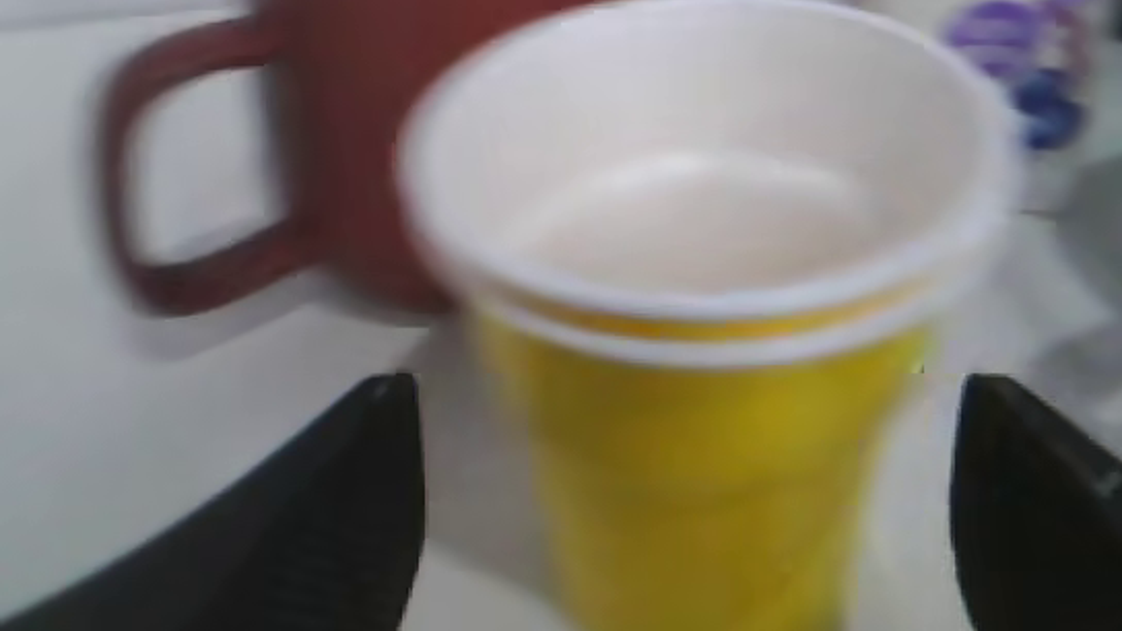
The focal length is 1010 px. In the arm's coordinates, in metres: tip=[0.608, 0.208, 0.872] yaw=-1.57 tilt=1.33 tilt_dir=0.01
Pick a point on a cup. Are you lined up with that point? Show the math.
Cup: pixel (702, 335)
Where the gripper would land if lowered vertically: (679, 539)
Error right in the picture ≈ 0.002 m
Error up in the picture ≈ -0.007 m, ignoring height (the point only appears above the landing spot because of the viewpoint)
Picture right, in the arm's axes = (cos(yaw), sin(yaw)) = (cos(-1.57), sin(-1.57)) = (0.001, -1.000)
Picture up, in the arm's axes = (-sin(yaw), cos(yaw)) = (1.000, 0.001)
Move = error right · picture right + error up · picture up = 0.002 · (0.001, -1.000) + (-0.007) · (1.000, 0.001) = (-0.007, -0.002) m
Goal = tip + move = (0.608, 0.208) + (-0.007, -0.002) = (0.601, 0.206) m
Distance to move = √((-0.007)² + (-0.002)²) = 0.007 m
Lined up (within 0.02 m)? 0.007 < 0.02, so yes
